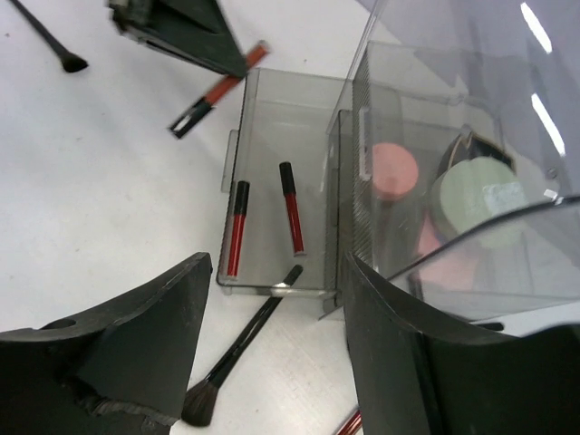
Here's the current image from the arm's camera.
Looking from the camera, how much further away is the point at (x=371, y=24) than the pink compact at (x=394, y=171) (cm)? Roughly is fine. Number only.

25

Next: the green compact at (x=471, y=195) or the point at (x=416, y=353), which is closer to the camera?

point at (x=416, y=353)

Estimate the real-world distance between the point at (x=453, y=243) and the point at (x=291, y=24). Report lengths in cm. Roughly is fine. Number only.

52

